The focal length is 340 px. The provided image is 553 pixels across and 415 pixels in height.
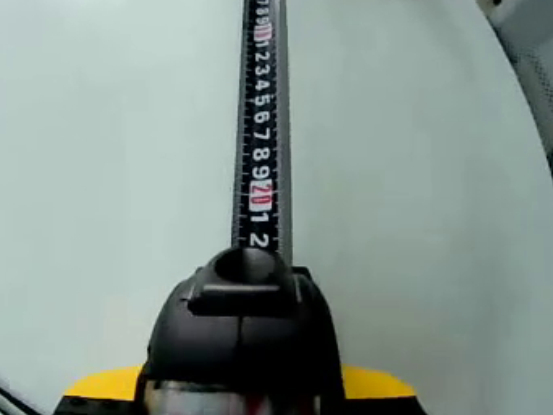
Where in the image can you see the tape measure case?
(238, 344)

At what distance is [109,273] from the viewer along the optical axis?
0.453ft

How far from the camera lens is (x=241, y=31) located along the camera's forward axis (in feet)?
0.590

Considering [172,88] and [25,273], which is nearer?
[25,273]

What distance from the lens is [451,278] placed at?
145 millimetres

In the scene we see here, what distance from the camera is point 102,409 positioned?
0.067 m

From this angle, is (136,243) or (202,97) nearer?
(136,243)

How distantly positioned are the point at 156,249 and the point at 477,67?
0.764 feet

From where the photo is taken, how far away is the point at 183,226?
14.7 cm

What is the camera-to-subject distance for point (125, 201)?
0.150 m

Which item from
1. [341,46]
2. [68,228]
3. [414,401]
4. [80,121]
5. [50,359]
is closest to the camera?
[414,401]

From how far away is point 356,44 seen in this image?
0.625 feet

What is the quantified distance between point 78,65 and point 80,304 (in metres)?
0.149

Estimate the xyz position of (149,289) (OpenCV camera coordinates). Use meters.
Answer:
(-0.055, 0.036, 0.137)

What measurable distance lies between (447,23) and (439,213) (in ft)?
0.523

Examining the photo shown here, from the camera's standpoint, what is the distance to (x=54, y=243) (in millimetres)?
141

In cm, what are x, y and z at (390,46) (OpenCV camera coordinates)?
(7.4, -10.3, 19.2)

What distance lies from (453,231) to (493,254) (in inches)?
1.11
